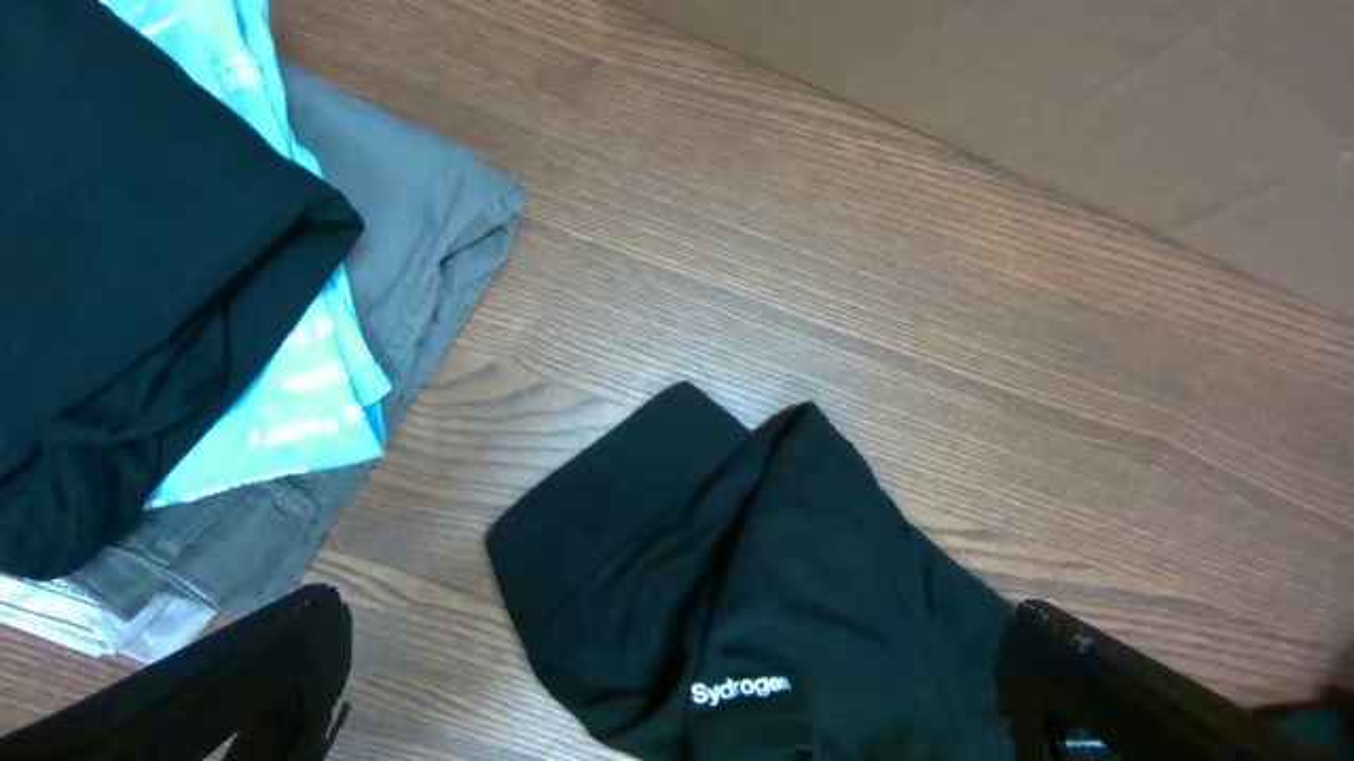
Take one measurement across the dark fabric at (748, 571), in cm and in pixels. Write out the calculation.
Real span ≈ 28.7 cm
Endpoints: (493, 570), (967, 573)
Apparent span = √((967 − 493)² + (573 − 570)²) = 474 px
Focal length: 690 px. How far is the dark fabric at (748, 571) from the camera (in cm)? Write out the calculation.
Depth = focal length × real span ÷ apparent span = 690 × 28.7 ÷ 474 = 41.8 cm
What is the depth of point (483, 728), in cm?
35.6
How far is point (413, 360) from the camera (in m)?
0.342
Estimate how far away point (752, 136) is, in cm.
45.8
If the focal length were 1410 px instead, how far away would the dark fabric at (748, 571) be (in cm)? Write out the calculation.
Depth = focal length × real span ÷ apparent span = 1410 × 28.7 ÷ 474 = 85.4 cm
